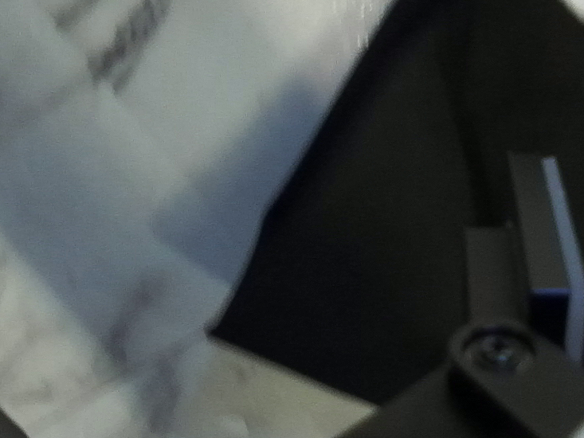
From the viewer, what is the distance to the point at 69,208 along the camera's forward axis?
1.090 ft

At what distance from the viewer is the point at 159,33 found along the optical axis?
11.17 inches

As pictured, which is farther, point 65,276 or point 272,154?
point 65,276

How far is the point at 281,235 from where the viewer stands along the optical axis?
0.27 m

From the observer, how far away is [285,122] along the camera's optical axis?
283 millimetres

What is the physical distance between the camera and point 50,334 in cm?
36.8

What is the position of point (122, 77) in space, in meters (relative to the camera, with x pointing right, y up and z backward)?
(-0.055, 0.047, -0.297)

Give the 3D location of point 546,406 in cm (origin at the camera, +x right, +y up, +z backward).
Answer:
(2.8, -2.1, -9.1)

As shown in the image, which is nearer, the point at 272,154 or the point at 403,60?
the point at 403,60

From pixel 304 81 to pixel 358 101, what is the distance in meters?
0.03

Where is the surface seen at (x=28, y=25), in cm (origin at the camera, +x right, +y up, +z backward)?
(-8.5, 6.4, -30.0)

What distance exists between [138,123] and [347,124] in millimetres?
87

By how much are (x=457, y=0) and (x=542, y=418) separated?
15.3 centimetres

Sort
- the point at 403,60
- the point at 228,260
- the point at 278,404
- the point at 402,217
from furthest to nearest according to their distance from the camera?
1. the point at 278,404
2. the point at 228,260
3. the point at 402,217
4. the point at 403,60

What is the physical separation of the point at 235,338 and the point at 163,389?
0.09 m

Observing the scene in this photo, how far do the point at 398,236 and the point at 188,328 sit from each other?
11.8cm

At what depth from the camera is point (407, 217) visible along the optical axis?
250mm

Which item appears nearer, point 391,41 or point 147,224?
point 391,41

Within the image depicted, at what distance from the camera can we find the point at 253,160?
0.29 meters

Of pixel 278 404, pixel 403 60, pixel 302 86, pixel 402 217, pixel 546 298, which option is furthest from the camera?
pixel 278 404

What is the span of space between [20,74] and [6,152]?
0.03 metres

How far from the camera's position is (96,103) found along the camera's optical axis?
306 millimetres

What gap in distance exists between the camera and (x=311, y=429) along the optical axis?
345 mm
